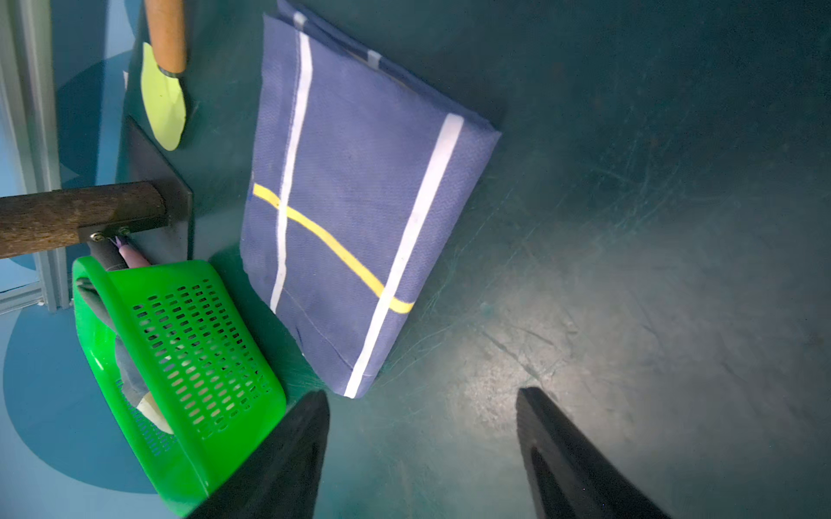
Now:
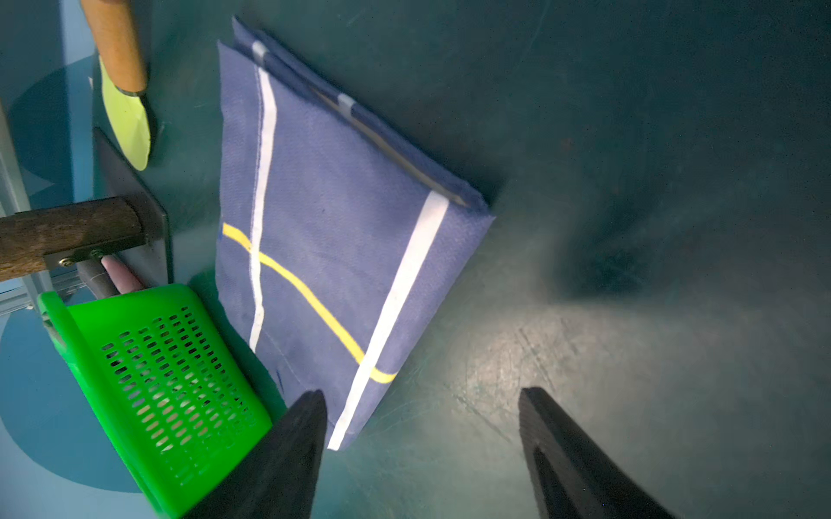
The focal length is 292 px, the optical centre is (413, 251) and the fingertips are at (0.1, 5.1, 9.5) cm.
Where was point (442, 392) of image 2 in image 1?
[454, 321]
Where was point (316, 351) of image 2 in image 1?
[337, 298]
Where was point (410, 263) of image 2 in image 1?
[429, 184]
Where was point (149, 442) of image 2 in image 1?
[178, 404]
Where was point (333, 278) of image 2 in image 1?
[356, 220]
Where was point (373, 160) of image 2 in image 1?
[399, 95]
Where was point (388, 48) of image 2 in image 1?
[411, 8]
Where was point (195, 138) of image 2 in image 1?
[228, 113]
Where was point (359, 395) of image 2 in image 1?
[377, 331]
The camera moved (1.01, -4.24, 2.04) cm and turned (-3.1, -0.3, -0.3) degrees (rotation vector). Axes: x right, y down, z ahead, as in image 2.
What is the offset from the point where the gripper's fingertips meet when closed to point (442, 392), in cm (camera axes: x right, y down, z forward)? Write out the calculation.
Match in image 1: (454, 321)
Lens distortion: small
Without the rotation = (454, 321) rotated by (3.1, 0.3, 0.3) degrees = (455, 305)
Shift in y = 305 - 392 = -87 px
Pixels from centre = 305 - 251 = 54 px
Depth = (focal length * move down - pixels from centre * move ahead) / shift = (292 * (-4.24) - 54 * 2.04) / (-87) = (-1238.08 - 110.16) / (-87) = -1348.24 / (-87) = 15.5 cm
Right of the camera ~ 1.6 cm
Down from the camera ~ 7.0 cm
From the fingertips = (right, down, depth) - fingertips = (1.6, 7.0, 15.5) - (0.1, 5.1, 9.5) = (1.5, 1.9, 6.0) cm
Would the fingertips close on that exact spot? no
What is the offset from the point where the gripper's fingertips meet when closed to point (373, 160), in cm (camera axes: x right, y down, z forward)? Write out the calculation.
Match in image 1: (399, 95)
Lens distortion: small, but non-square pixels can throw off triangulation
Depth ~ 12.2 cm
Right of the camera ~ -1.6 cm
Down from the camera ~ -3.6 cm
From the fingertips = (right, down, depth) - fingertips = (-1.6, -3.6, 12.2) - (0.1, 5.1, 9.5) = (-1.7, -8.7, 2.7) cm
Would the fingertips close on that exact spot? no
